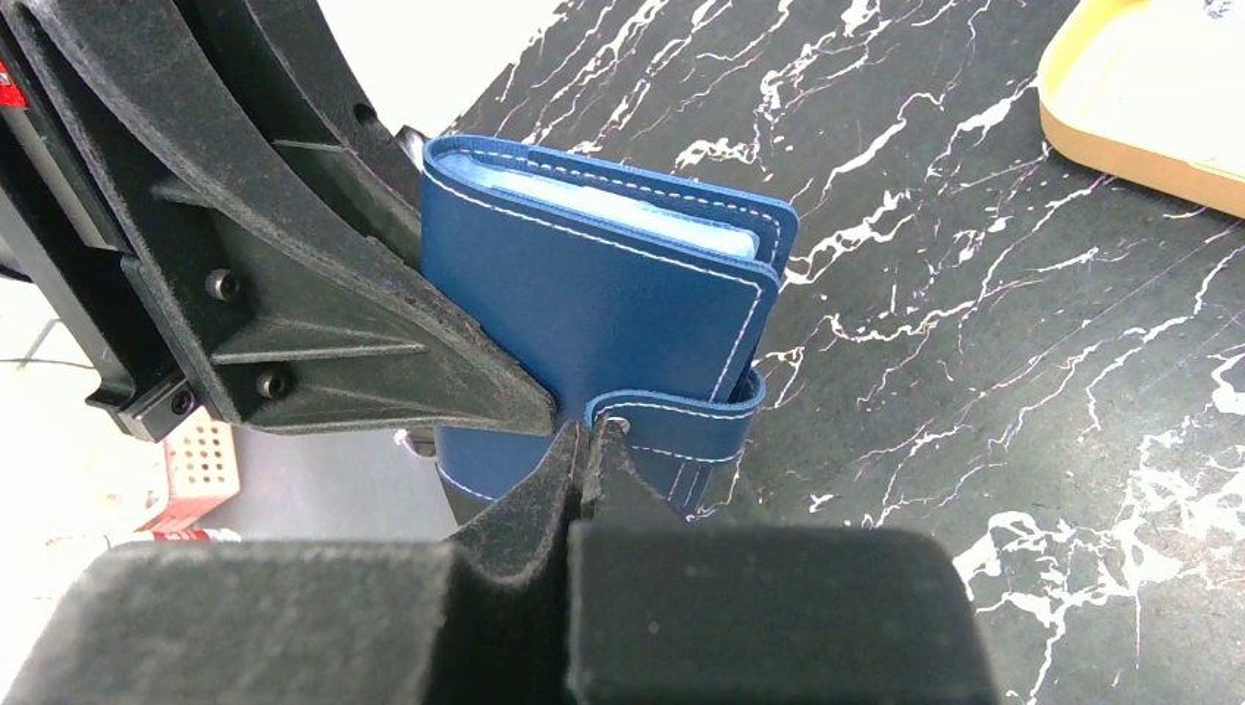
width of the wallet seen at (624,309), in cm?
6.8 cm.
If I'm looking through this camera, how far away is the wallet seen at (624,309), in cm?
12.9 cm.
